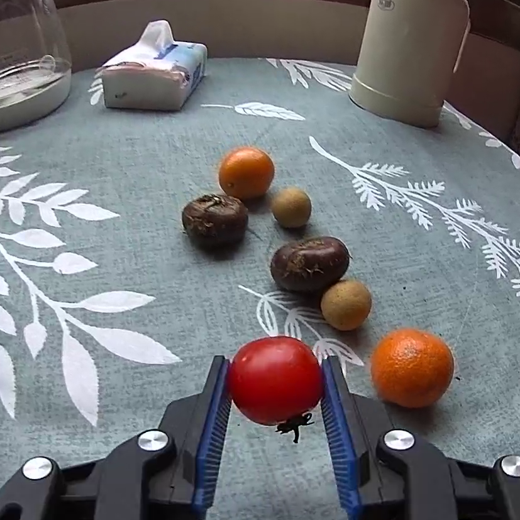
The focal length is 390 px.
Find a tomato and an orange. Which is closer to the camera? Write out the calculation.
Tomato: pixel (275, 377), depth ≈ 10.6 cm
Orange: pixel (410, 363), depth ≈ 15.6 cm
Compare the depths: 10.6 < 15.6
Answer: tomato
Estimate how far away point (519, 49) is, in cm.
70.9
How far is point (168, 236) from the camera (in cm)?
24.1
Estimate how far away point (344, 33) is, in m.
0.610
